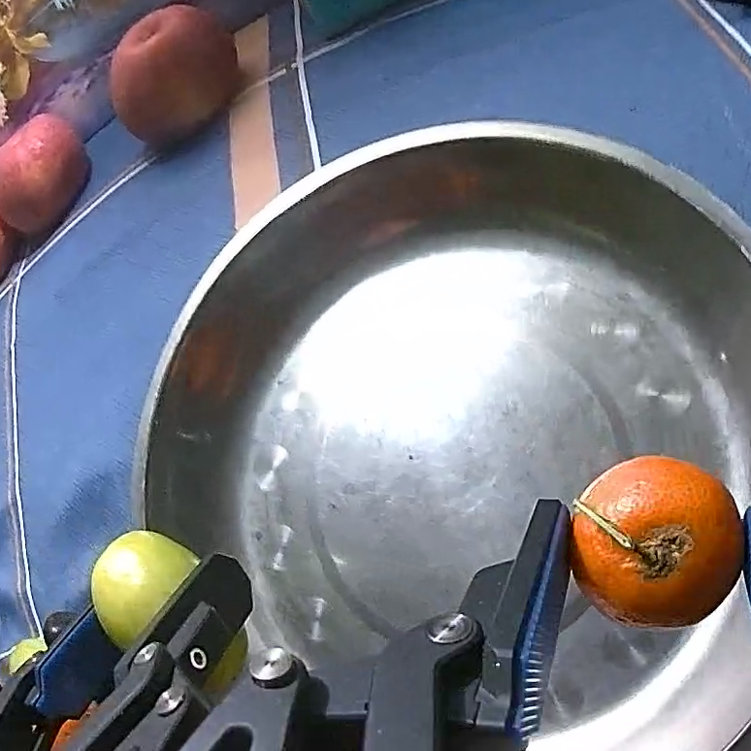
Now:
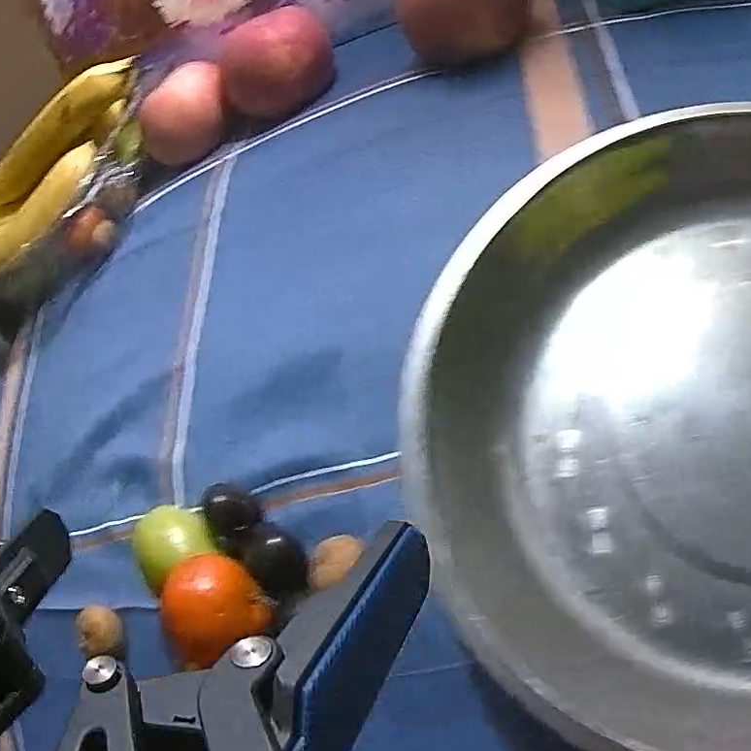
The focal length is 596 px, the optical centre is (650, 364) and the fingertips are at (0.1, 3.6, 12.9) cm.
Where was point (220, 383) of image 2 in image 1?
[45, 512]
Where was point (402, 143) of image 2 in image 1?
[141, 238]
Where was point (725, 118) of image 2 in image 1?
[376, 165]
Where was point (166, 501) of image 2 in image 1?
[31, 626]
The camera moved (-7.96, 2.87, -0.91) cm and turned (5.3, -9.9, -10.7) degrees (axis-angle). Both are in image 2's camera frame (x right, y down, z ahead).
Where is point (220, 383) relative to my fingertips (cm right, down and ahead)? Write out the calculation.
Match in image 1: (45, 512)
Lens distortion: too large to triangulate
Depth ≈ 21.9 cm
Right of the camera ≈ -19.5 cm
Down from the camera ≈ 0.9 cm
Offset = (right, down, depth) − fingertips = (-19.5, 0.9, 21.9) − (0.1, 3.6, 12.9) = (-19.6, -2.7, 9.0) cm
Between the fingers? no
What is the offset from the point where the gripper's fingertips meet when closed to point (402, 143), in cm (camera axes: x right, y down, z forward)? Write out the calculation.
Match in image 1: (141, 238)
Lens distortion: too large to triangulate
Depth ≈ 27.1 cm
Right of the camera ≈ -12.7 cm
Down from the camera ≈ -11.3 cm
Offset = (right, down, depth) − fingertips = (-12.7, -11.3, 27.1) − (0.1, 3.6, 12.9) = (-12.8, -14.9, 14.2) cm
Between the fingers? no
